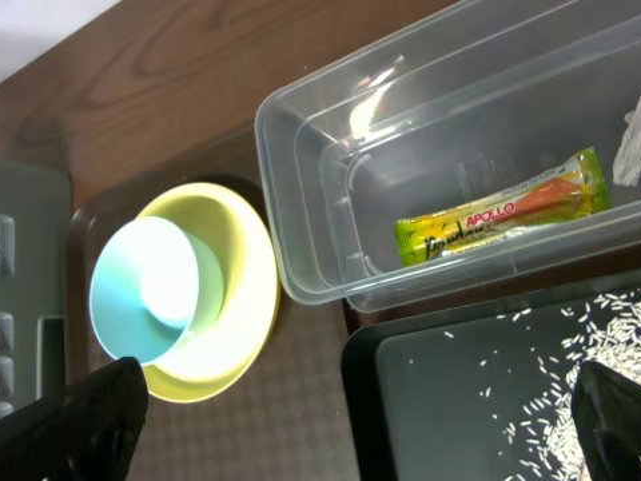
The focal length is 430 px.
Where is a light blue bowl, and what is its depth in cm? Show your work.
Position in the image: (158, 281)
Edges: (93, 329), (207, 247)
Apparent size = sqrt((207 - 93)^2 + (329 - 247)^2) = 140 px
Real size: about 11.8 cm
Depth = focal length * real size / apparent size = 430 * 11.8 / 140 = 36.2 cm
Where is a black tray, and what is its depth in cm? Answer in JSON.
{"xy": [428, 433], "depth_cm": 29.3}
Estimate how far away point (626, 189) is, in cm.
26.4
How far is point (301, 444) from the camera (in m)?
0.327
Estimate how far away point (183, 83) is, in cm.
44.4
